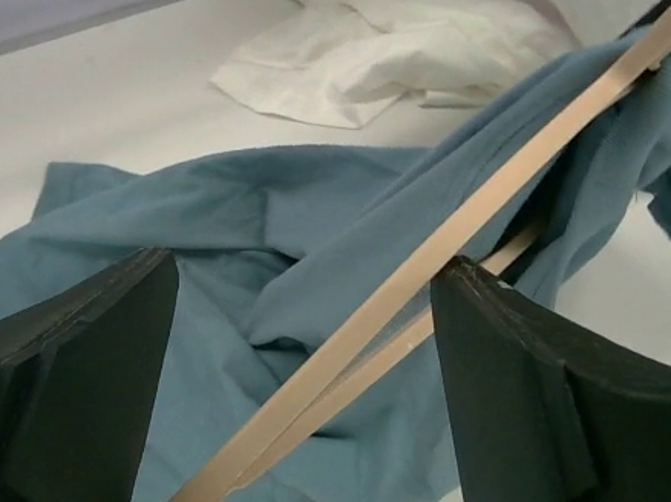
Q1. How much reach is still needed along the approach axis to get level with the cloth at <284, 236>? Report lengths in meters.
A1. 0.181 meters.

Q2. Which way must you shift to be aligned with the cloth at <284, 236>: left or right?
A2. Left.

